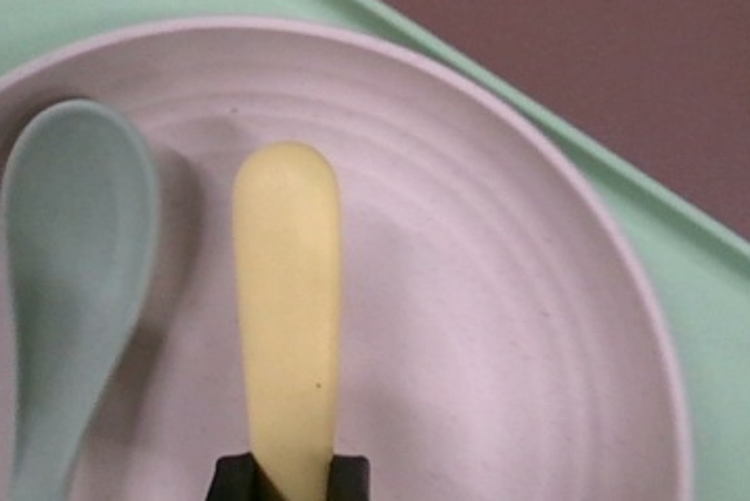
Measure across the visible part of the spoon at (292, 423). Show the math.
Real span: about 1.5 cm
Opposite edges: (250, 426), (334, 422)
Apparent span = sqrt((334 - 250)^2 + (426 - 422)^2) = 84 px
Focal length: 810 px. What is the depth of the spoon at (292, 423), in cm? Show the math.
Distance from the camera = focal length * real span / apparent span = 810 * 1.5 / 84 = 14.5 cm
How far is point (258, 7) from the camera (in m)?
0.202
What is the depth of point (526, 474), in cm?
19.8
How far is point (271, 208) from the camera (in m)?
0.133
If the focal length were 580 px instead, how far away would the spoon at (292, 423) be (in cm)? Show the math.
Distance from the camera = focal length * real span / apparent span = 580 * 1.5 / 84 = 10.4 cm
